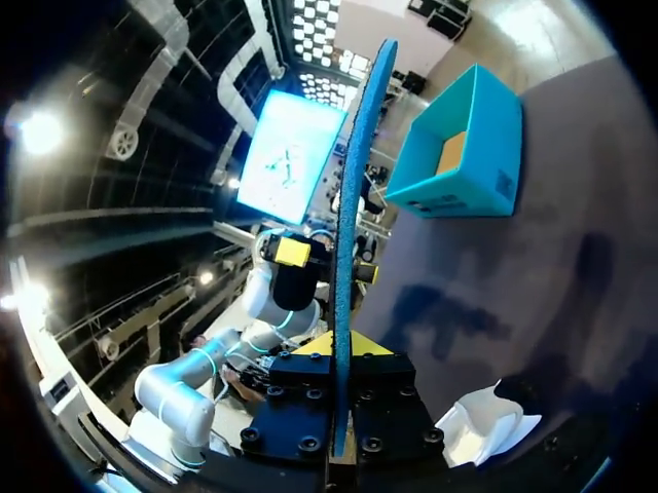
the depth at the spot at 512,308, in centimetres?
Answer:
About 23.6 centimetres
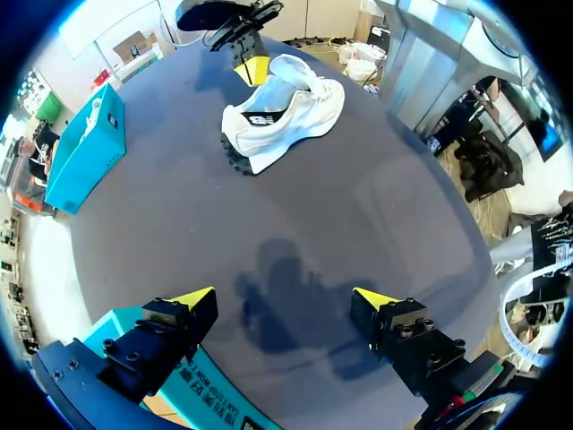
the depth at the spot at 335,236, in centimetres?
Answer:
About 29.4 centimetres
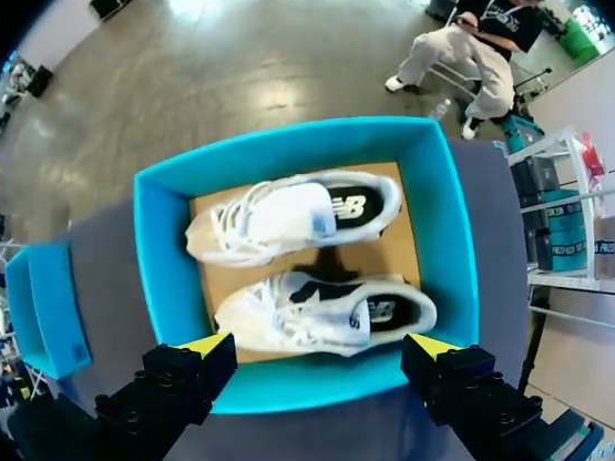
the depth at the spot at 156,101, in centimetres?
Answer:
About 123.4 centimetres
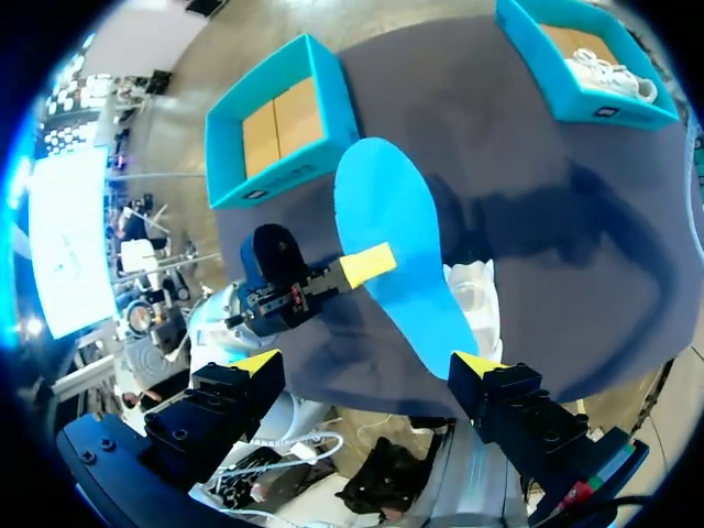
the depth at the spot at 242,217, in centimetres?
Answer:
About 61.0 centimetres
